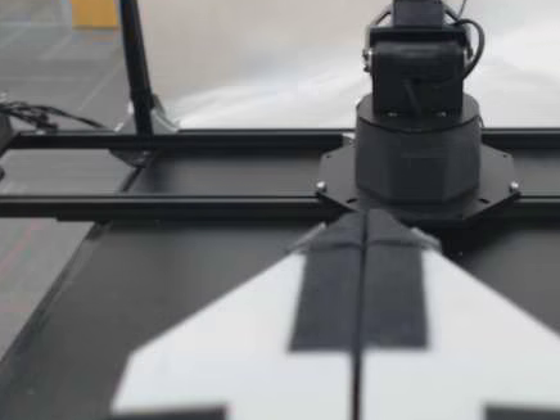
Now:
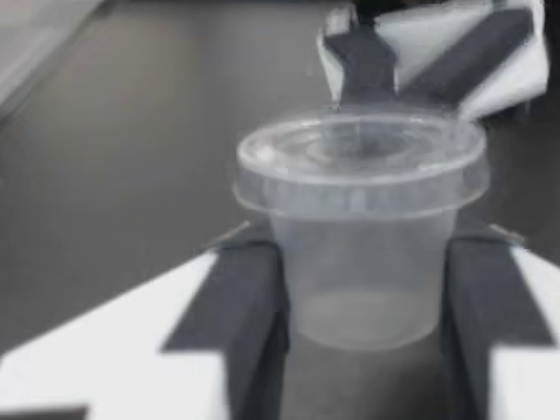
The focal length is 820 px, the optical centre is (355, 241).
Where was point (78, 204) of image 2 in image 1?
[91, 408]
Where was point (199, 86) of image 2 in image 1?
[166, 310]
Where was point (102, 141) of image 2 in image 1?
[101, 358]
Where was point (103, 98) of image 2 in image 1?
[98, 322]
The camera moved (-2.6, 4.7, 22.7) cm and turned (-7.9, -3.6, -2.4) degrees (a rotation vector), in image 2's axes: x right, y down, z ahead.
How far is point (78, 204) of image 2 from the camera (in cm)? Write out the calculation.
In image 1: (91, 408)
Lens distortion: small
Without the rotation = (91, 408) rotated by (7.9, 3.6, 2.4) degrees = (147, 281)
Shift in y = 281 - 204 = 77 px
Pixels from centre = 281 - 241 = 40 px
Depth = (focal length * move down - pixels from centre * move ahead) / shift = (820 * 4.7 - 40 * 22.7) / 77 = (3854 - 908) / 77 = 2946 / 77 = 38.3 cm
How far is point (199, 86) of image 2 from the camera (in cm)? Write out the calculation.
In image 1: (166, 310)
Lens distortion: small
Without the rotation = (166, 310) rotated by (7.9, 3.6, 2.4) degrees = (220, 190)
Shift in y = 190 - 86 = 104 px
Pixels from centre = 190 - 241 = -51 px
Depth = (focal length * move down - pixels from centre * move ahead) / shift = (820 * 4.7 - (-51) * 22.7) / 104 = (3854 - (-1157.7)) / 104 = 5011.7 / 104 = 48.2 cm
